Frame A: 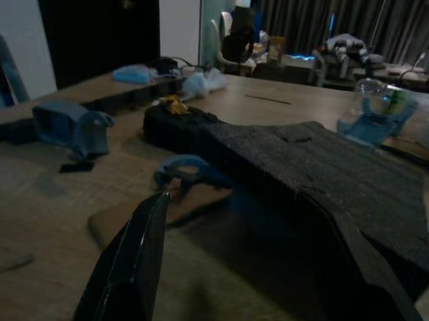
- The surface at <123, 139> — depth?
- 372 millimeters.
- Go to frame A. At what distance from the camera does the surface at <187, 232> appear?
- 226 millimeters.
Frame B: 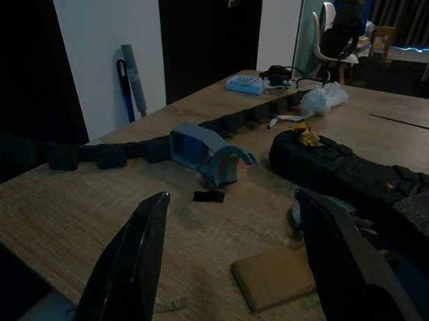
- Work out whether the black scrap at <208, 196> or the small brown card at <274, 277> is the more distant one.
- The black scrap.
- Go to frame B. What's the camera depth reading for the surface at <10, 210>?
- 288 millimeters.
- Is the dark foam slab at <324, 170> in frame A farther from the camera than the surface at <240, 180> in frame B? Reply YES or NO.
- NO.
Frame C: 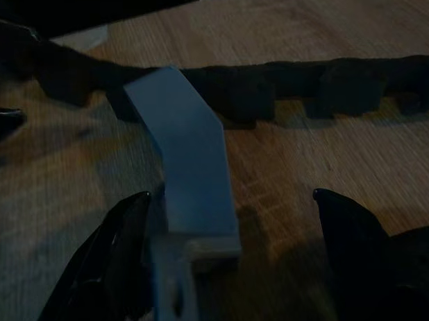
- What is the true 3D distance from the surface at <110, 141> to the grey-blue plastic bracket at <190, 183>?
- 88 millimeters.
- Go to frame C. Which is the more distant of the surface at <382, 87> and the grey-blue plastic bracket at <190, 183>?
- The surface at <382, 87>.
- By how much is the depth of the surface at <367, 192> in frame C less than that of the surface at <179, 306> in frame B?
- 62 millimeters.
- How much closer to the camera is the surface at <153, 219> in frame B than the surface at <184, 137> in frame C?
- 29 millimeters.
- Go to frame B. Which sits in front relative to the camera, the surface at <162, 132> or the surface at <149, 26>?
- The surface at <162, 132>.
